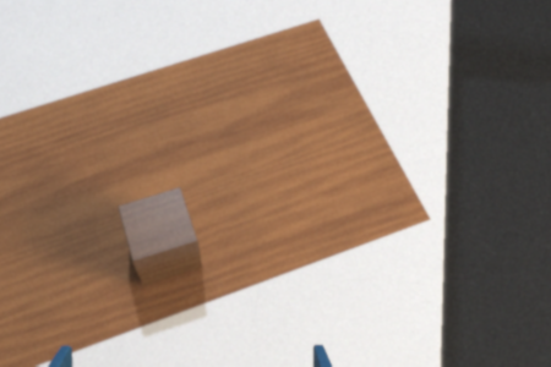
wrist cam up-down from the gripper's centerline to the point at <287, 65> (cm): up: 5.1
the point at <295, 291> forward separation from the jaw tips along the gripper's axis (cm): 27.9
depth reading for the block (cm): 41.8
